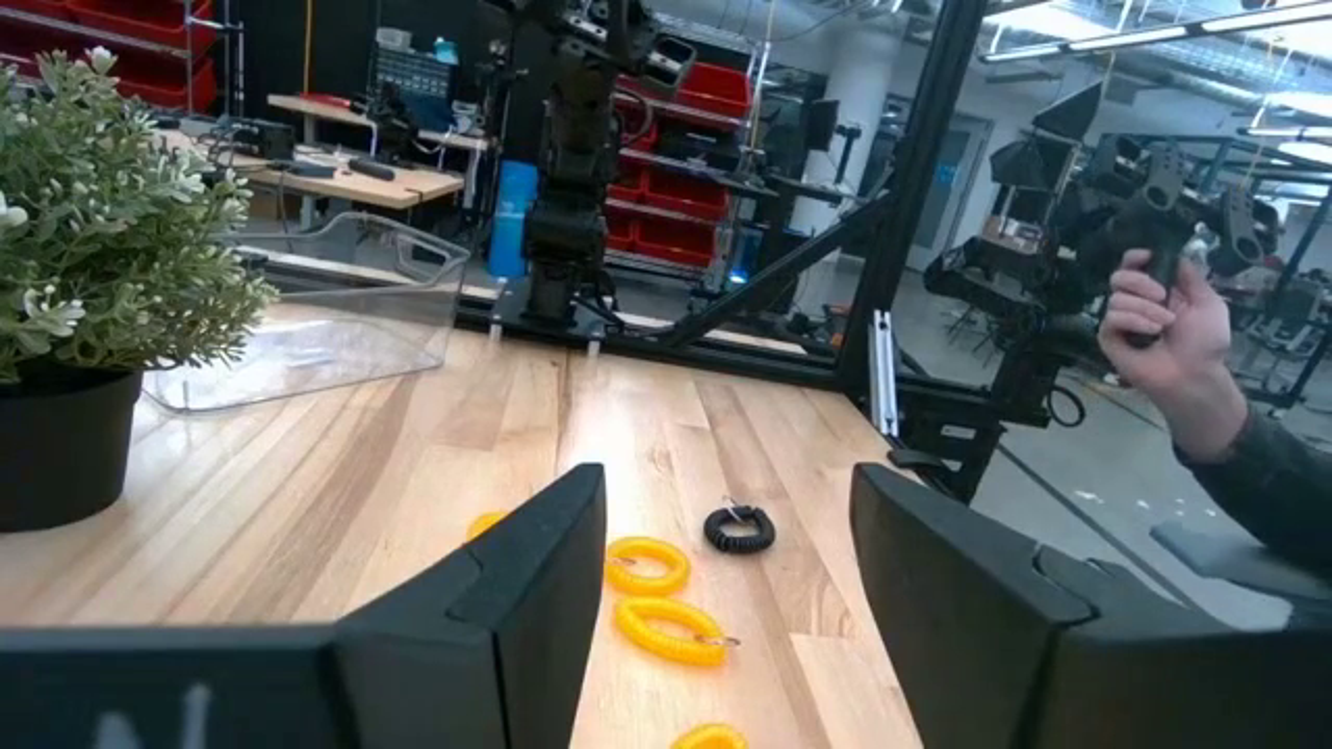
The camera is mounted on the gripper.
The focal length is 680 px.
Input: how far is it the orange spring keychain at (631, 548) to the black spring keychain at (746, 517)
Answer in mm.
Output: The estimated distance from the black spring keychain at (746, 517) to the orange spring keychain at (631, 548) is 98 mm.
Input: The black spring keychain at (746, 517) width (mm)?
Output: The black spring keychain at (746, 517) is approximately 41 mm in width.
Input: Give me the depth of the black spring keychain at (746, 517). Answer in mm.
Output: The camera is separated from the black spring keychain at (746, 517) by 480 mm.
